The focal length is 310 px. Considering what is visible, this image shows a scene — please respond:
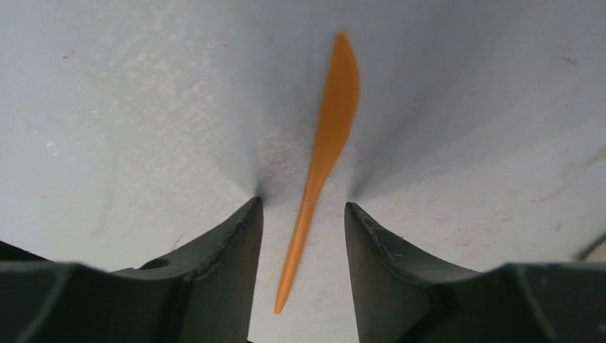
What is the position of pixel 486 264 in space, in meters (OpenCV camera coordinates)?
(0.123, 0.062, 0.207)

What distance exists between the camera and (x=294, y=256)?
17.9 centimetres

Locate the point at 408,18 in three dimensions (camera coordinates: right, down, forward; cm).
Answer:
(3.4, -5.1, 10.0)

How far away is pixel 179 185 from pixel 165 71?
55 mm

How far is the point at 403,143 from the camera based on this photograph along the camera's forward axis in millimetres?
134

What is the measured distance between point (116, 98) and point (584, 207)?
24.1cm

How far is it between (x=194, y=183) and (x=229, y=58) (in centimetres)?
6.2

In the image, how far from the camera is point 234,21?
9.7 cm

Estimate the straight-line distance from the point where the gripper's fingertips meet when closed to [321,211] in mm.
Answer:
15

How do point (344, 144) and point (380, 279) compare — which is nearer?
point (380, 279)

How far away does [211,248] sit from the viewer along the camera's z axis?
0.089 meters

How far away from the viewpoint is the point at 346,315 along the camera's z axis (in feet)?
0.799

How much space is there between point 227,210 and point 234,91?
2.58 inches

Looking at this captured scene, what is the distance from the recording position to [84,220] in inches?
6.01

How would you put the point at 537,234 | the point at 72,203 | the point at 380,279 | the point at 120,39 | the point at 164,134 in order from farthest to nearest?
the point at 537,234, the point at 72,203, the point at 164,134, the point at 120,39, the point at 380,279

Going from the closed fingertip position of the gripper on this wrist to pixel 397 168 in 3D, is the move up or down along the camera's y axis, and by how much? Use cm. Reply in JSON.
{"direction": "up", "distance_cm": 2.0}

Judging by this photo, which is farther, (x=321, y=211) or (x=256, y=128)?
(x=321, y=211)

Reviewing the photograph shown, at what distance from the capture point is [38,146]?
12.3cm

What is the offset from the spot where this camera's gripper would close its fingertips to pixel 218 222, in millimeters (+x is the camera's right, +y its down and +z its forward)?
(-44, 8, 11)

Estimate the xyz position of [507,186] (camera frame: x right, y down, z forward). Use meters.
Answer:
(0.105, 0.007, 0.157)

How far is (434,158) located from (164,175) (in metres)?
0.123

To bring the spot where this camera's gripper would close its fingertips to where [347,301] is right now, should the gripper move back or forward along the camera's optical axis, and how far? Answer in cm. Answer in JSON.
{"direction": "forward", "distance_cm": 7.9}

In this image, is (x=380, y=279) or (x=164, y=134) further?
(x=164, y=134)

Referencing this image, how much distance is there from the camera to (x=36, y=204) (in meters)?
0.143

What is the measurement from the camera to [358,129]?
12.8cm

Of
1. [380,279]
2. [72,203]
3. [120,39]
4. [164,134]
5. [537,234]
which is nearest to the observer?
[380,279]

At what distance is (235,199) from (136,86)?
0.214 feet
